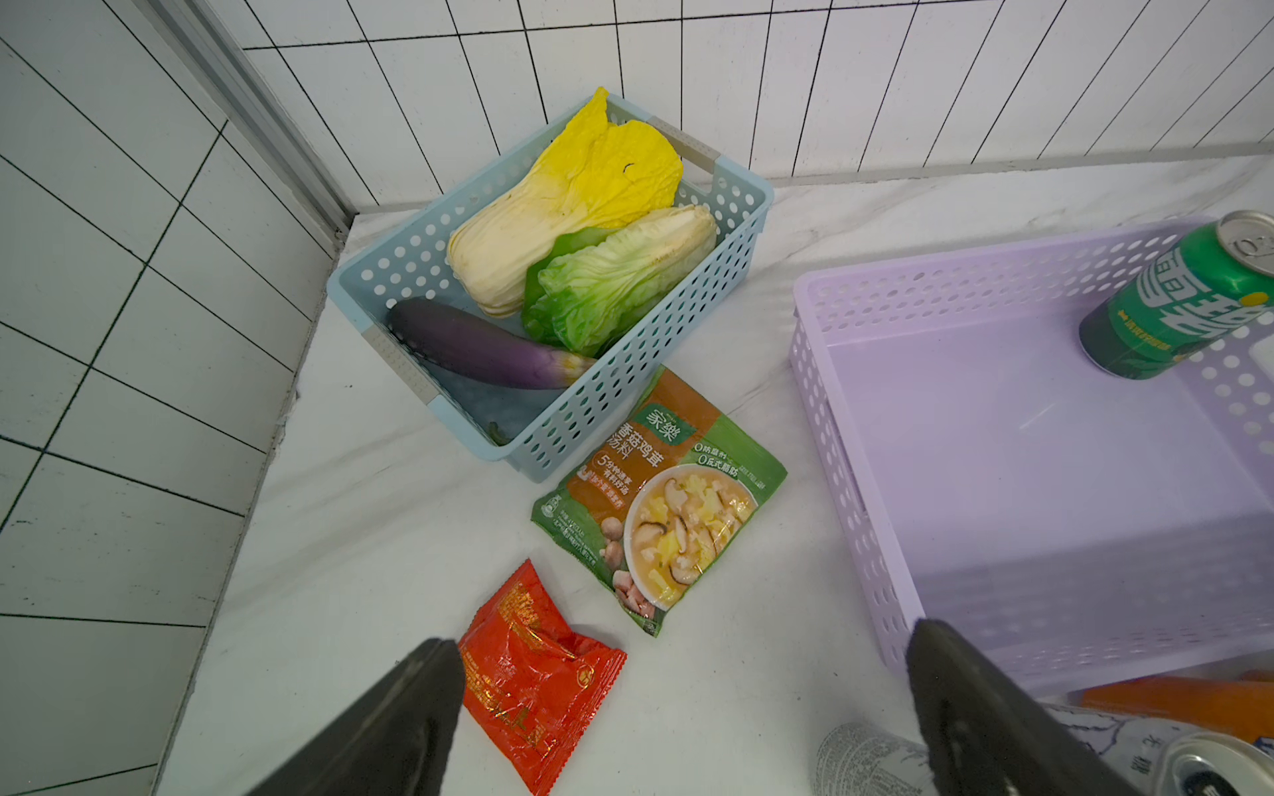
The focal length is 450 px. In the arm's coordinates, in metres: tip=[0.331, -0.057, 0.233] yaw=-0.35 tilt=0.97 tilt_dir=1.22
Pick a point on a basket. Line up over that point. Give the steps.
Basket: pixel (1055, 499)
Spot straight below the gripper: (659, 658)
Gap right in the picture ≈ 0.288 m
Gap up in the picture ≈ 0.094 m
Picture right, in the arm's axes = (cos(yaw), sin(yaw)) = (cos(-0.35), sin(-0.35)) = (0.939, -0.343)
Picture up, in the arm's axes = (-sin(yaw), cos(yaw)) = (0.343, 0.939)
Move = gap right × picture right + gap up × picture up = 0.288 × (0.939, -0.343) + 0.094 × (0.343, 0.939) = (0.303, -0.011) m
Target = tip + move = (0.331, -0.057) + (0.303, -0.011) = (0.634, -0.068) m
Length of the move = √(0.303² + (-0.011)²) = 0.303 m
Already lined up (within 0.02 m)? 0.303 ≥ 0.02, so no
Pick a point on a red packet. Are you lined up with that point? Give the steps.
Red packet: pixel (541, 672)
Spot straight below the gripper: (659, 658)
Gap right in the picture ≈ -0.072 m
Gap up in the picture ≈ -0.008 m
Picture right, in the arm's axes = (cos(yaw), sin(yaw)) = (cos(-0.35), sin(-0.35)) = (0.939, -0.343)
Picture up, in the arm's axes = (-sin(yaw), cos(yaw)) = (0.343, 0.939)
Move = gap right × picture right + gap up × picture up = -0.072 × (0.939, -0.343) + (-0.008) × (0.343, 0.939) = (-0.070, 0.017) m
Target = tip + move = (0.331, -0.057) + (-0.070, 0.017) = (0.261, -0.040) m
Length of the move = √((-0.070)² + 0.017²) = 0.072 m
Lined up (within 0.02 m)? 0.072 ≥ 0.02, so no
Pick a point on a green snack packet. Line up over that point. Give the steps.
Green snack packet: pixel (652, 507)
Spot straight below the gripper: (659, 658)
Gap right in the picture ≈ -0.004 m
Gap up in the picture ≈ 0.089 m
Picture right, in the arm's axes = (cos(yaw), sin(yaw)) = (cos(-0.35), sin(-0.35)) = (0.939, -0.343)
Picture up, in the arm's axes = (-sin(yaw), cos(yaw)) = (0.343, 0.939)
Move = gap right × picture right + gap up × picture up = -0.004 × (0.939, -0.343) + 0.089 × (0.343, 0.939) = (0.027, 0.085) m
Target = tip + move = (0.331, -0.057) + (0.027, 0.085) = (0.358, 0.028) m
Length of the move = √(0.027² + 0.085²) = 0.089 m
Already lined up (within 0.02 m)? 0.089 ≥ 0.02, so no
